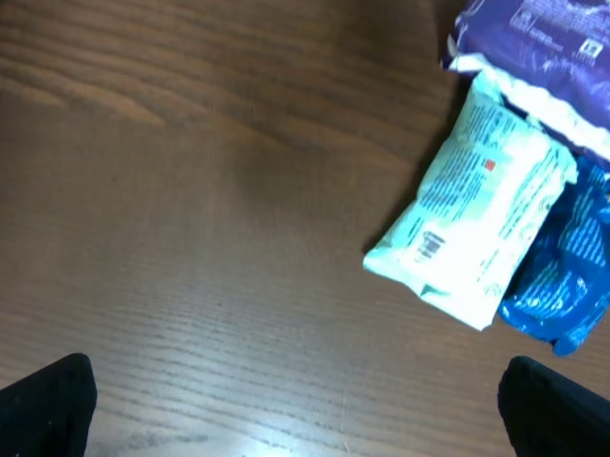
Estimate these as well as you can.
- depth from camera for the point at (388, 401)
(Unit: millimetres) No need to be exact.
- ~266 millimeters
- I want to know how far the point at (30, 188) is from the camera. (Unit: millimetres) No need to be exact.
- ~251 millimeters
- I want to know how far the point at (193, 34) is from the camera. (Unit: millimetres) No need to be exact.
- ~258 millimeters
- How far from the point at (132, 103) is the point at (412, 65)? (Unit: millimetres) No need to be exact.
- ~174 millimeters
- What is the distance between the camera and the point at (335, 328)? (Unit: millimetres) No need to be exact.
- ~264 millimeters
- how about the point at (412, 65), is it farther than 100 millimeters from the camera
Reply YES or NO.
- YES
